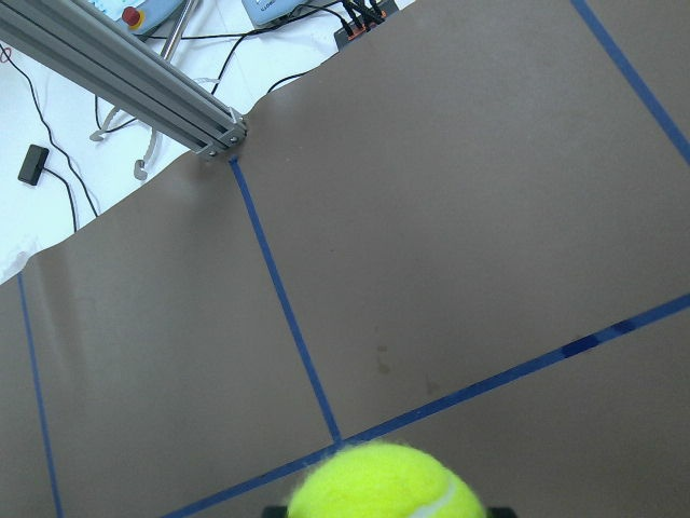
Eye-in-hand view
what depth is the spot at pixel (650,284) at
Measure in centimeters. 41.2 cm
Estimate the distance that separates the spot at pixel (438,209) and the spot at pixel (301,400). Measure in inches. 9.7 in
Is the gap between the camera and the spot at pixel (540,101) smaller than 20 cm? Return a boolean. False
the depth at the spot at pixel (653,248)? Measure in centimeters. 41.5 cm
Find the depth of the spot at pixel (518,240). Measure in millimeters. 464 mm
